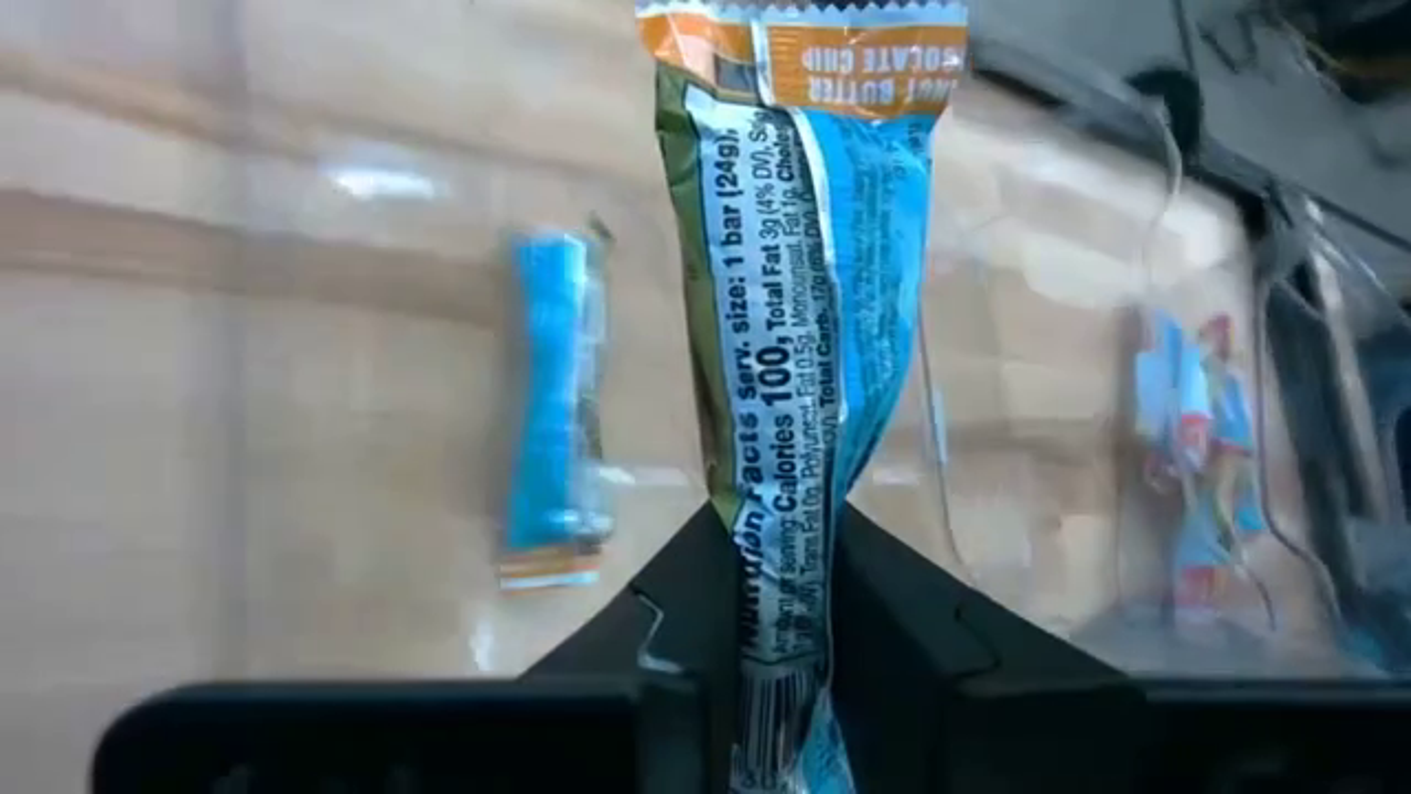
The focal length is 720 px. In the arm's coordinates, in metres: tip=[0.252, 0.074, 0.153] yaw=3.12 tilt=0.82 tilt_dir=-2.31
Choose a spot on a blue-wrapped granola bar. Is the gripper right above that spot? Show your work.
Blue-wrapped granola bar: pixel (799, 331)
Where the gripper would land: (465, 553)
Offset right in the image ≈ -0.017 m (as if seen from straight overhead; perspective puts the point's pixel right of the landing spot)
Offset up in the image ≈ 0.021 m
Image right, in the arm's axes = (cos(yaw), sin(yaw)) = (cos(3.12), sin(3.12)) = (-1.000, 0.022)
Image up, in the arm's axes = (-sin(yaw), cos(yaw)) = (-0.022, -1.000)
Move = offset right × image right + offset up × image up = -0.017 × (-1.000, 0.022) + 0.021 × (-0.022, -1.000) = (0.017, -0.021) m
Target = tip + move = (0.252, 0.074) + (0.017, -0.021) = (0.269, 0.053) m
Length of the move = √(0.017² + (-0.021)²) = 0.027 m
Lined up (within 0.02 m)? 0.027 ≥ 0.02, so no
